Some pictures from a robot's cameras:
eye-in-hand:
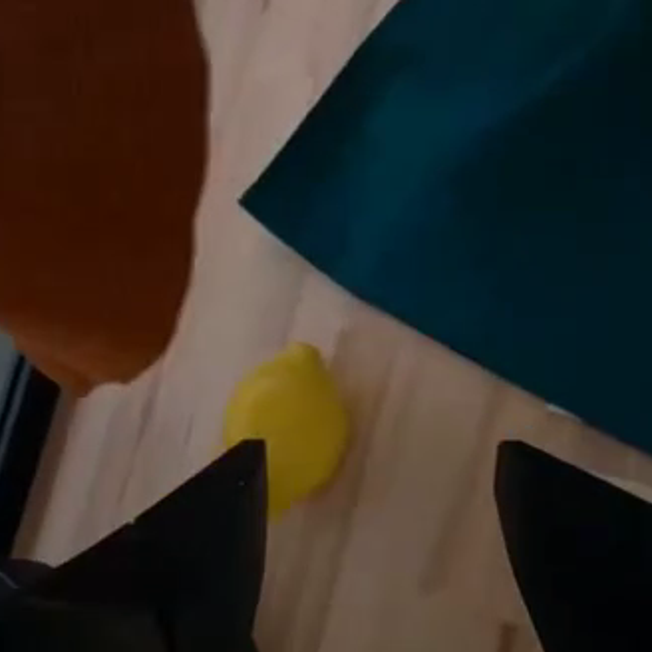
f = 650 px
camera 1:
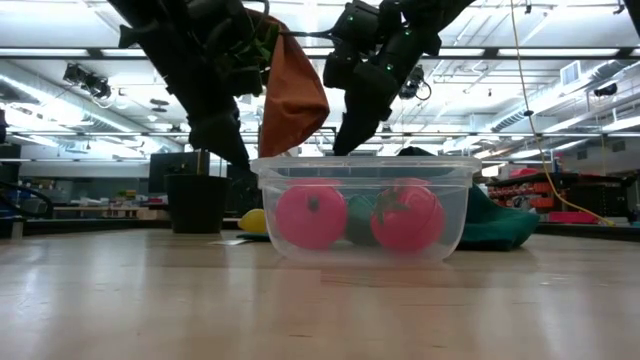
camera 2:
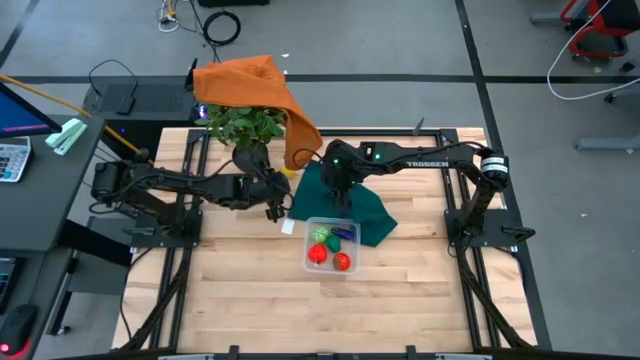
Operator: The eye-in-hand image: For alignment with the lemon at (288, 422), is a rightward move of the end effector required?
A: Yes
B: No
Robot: B
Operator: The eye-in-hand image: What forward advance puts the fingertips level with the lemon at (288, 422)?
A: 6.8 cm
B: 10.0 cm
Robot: B
